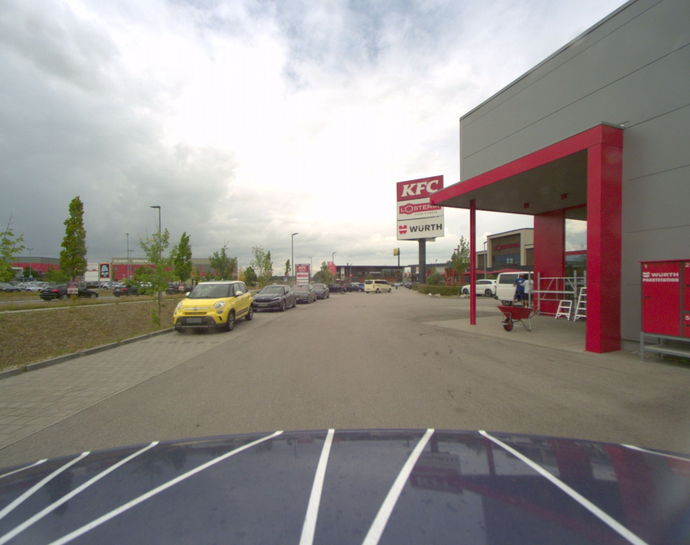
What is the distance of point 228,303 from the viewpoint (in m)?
9.49

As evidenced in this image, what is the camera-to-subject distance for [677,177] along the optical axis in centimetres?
525

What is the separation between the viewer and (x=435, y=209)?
10.2 metres

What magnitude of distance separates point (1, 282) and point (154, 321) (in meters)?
7.23

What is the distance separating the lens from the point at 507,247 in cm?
4971

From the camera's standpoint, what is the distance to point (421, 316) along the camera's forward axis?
13227 millimetres

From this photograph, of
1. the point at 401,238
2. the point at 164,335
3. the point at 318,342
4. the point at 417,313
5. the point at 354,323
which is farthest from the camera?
the point at 401,238

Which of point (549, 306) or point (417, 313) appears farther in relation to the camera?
point (417, 313)

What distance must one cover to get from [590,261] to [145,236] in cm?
1733

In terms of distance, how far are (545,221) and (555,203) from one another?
2144 mm

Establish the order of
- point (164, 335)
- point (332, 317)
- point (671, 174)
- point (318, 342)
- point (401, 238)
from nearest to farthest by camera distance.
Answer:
point (671, 174)
point (318, 342)
point (164, 335)
point (332, 317)
point (401, 238)

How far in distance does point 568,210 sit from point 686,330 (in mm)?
7556

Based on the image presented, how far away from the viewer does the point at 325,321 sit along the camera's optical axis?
12.1 m

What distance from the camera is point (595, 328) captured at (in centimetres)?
573

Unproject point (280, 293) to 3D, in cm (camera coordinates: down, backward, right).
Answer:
(121, -1655, -372)

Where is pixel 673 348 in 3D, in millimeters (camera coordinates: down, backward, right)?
(1185, -4745, 5067)

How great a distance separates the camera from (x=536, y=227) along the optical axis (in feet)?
39.5

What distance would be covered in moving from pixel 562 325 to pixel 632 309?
4919 millimetres

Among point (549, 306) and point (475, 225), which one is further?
point (549, 306)

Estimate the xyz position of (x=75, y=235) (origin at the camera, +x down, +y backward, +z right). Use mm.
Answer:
(-2511, -19195, -18331)

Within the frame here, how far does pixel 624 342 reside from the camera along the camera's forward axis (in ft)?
19.2

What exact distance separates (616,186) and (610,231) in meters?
0.90
